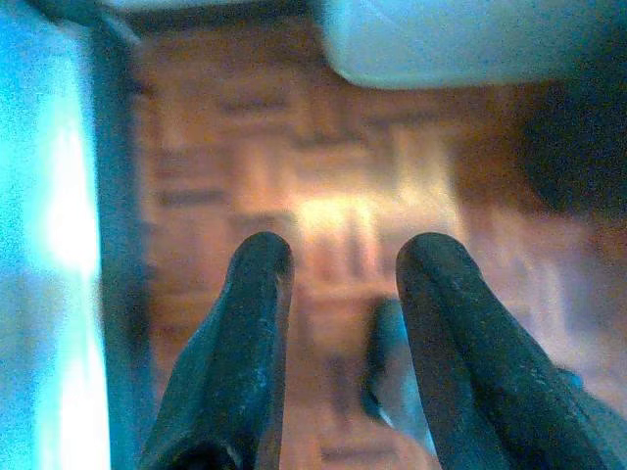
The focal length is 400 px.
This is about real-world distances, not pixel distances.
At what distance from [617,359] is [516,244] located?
9.28 inches

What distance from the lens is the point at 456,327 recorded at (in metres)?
0.067

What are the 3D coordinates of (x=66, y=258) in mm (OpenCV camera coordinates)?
(-310, 29, 479)

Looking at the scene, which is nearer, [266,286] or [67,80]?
[266,286]

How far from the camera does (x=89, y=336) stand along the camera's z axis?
0.480m

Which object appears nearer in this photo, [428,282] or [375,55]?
[428,282]

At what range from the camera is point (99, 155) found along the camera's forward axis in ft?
1.720

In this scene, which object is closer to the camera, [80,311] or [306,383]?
[80,311]

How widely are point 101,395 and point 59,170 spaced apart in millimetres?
287

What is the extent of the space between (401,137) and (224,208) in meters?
0.305

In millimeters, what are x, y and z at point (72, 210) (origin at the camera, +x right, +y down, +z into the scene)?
(-310, -31, 490)

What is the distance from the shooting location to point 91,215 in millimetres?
500

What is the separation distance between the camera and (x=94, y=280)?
495 millimetres

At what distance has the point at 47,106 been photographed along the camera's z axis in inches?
19.73

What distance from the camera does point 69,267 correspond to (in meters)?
0.479

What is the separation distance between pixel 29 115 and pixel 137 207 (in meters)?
0.178

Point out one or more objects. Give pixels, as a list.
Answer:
- parquet floor (323, 158)

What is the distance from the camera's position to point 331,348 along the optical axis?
60.0 cm
